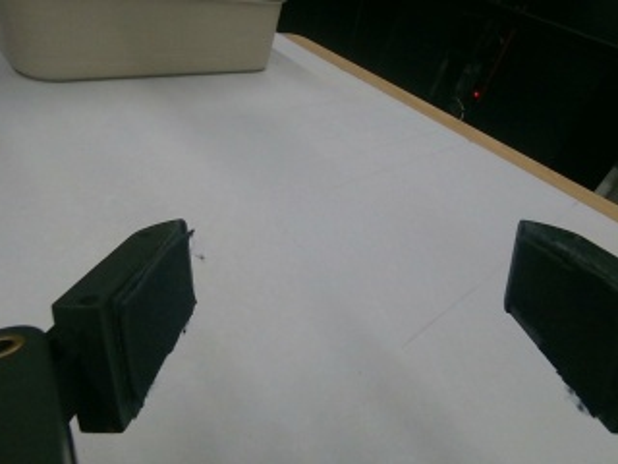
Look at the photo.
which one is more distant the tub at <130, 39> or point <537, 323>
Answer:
The more distant is the tub at <130, 39>.
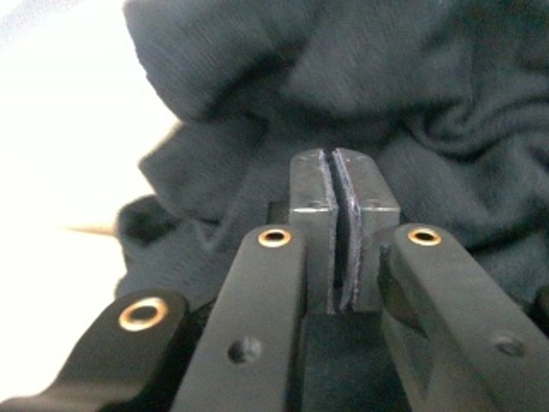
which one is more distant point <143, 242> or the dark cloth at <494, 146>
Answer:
The more distant is point <143, 242>.
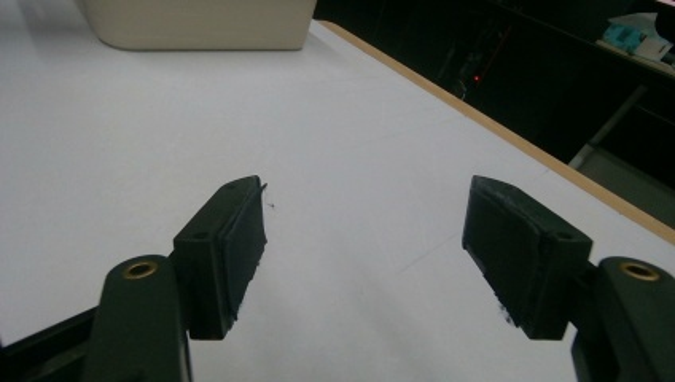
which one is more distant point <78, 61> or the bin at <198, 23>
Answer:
The more distant is the bin at <198, 23>.
